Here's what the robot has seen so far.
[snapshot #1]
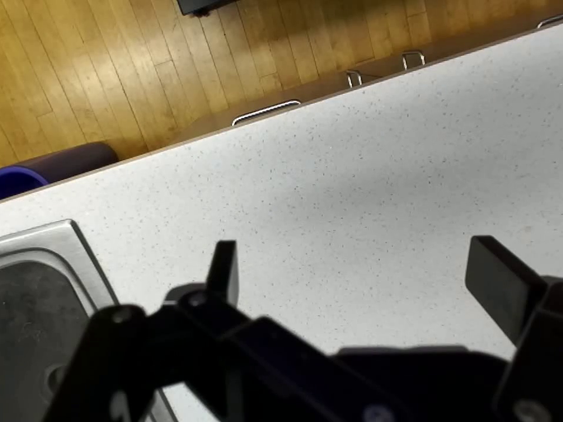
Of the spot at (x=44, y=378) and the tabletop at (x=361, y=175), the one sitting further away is the spot at (x=44, y=378).
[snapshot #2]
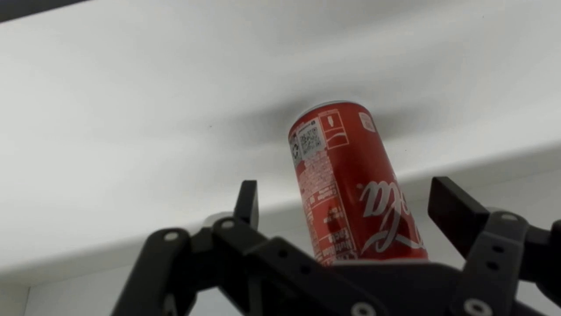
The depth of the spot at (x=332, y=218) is 16.8 cm.
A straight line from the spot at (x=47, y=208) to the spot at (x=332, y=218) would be 22.5 cm long.
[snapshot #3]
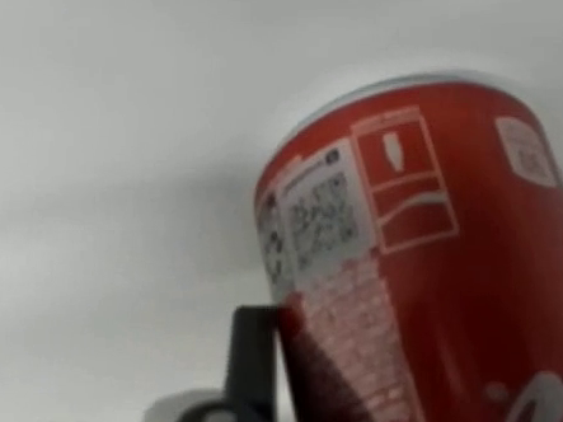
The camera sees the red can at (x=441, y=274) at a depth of 14.4 cm.
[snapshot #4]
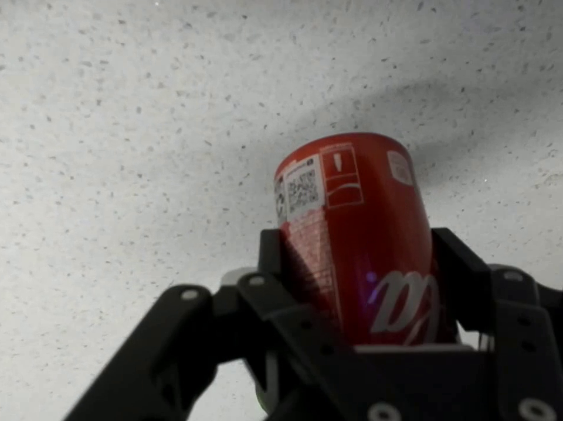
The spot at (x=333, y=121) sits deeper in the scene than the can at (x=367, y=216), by 6.9 cm.
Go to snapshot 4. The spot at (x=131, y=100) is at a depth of 18.7 cm.
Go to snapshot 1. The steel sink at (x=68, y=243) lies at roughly 53.3 cm from the camera.
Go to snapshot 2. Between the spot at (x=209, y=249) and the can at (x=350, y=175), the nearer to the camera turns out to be the spot at (x=209, y=249).
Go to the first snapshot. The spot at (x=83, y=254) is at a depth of 53.9 cm.
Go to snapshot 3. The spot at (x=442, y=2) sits 14.8 cm from the camera.
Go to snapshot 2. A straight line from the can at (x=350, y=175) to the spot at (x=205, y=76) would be 9.2 cm long.
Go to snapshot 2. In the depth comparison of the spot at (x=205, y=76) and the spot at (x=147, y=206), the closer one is the spot at (x=205, y=76).
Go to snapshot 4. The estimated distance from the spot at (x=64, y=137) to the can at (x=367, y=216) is 14.2 cm.
